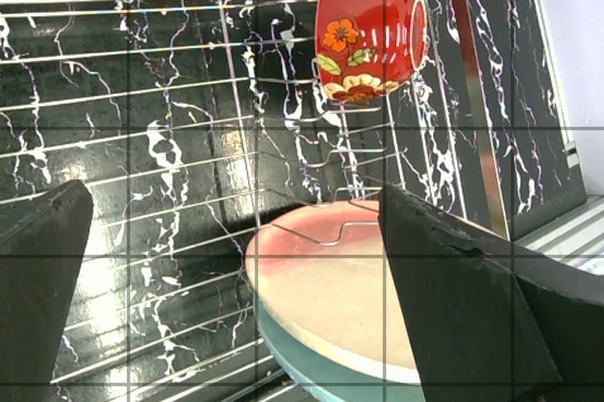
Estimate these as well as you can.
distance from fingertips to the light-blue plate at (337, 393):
183 millimeters.
